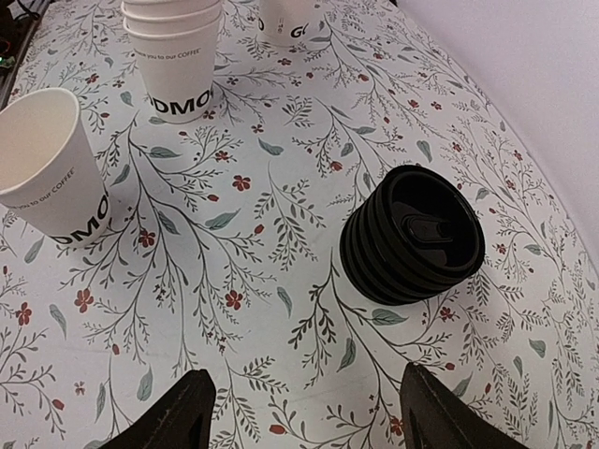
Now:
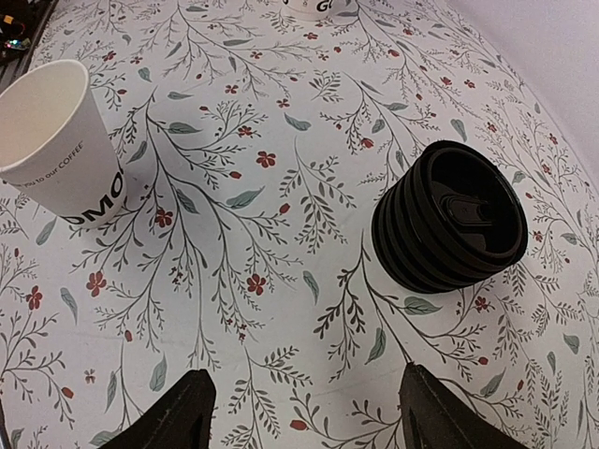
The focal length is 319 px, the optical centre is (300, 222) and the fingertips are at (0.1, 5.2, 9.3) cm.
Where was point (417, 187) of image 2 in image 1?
[379, 209]
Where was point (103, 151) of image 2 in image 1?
[91, 175]
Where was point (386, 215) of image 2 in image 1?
[352, 234]
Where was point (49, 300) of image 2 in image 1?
[38, 316]
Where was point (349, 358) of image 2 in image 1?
[322, 366]
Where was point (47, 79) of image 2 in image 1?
[40, 106]
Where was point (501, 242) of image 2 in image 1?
[460, 257]
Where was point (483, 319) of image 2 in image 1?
[448, 328]
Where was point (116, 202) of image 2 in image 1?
[102, 223]
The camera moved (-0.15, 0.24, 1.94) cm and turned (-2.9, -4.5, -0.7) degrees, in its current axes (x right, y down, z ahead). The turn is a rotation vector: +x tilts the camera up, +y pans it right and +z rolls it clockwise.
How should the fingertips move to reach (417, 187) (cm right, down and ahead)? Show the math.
Same point in image 1: (379, 209)
Lens distortion: too large to triangulate
Estimated depth ≈ 16.7 cm
Right of the camera ≈ 6.4 cm
Down from the camera ≈ -1.9 cm
From the fingertips = (right, down, depth) - fingertips = (6.4, -1.9, 16.7) - (0.1, 5.2, 9.3) = (6.3, -7.1, 7.4) cm
Between the fingers? no
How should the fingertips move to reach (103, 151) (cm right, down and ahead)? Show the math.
Same point in image 1: (91, 175)
Lens distortion: too large to triangulate
Estimated depth ≈ 17.9 cm
Right of the camera ≈ -13.0 cm
Down from the camera ≈ -4.7 cm
From the fingertips = (right, down, depth) - fingertips = (-13.0, -4.7, 17.9) - (0.1, 5.2, 9.3) = (-13.1, -9.9, 8.6) cm
Between the fingers? no
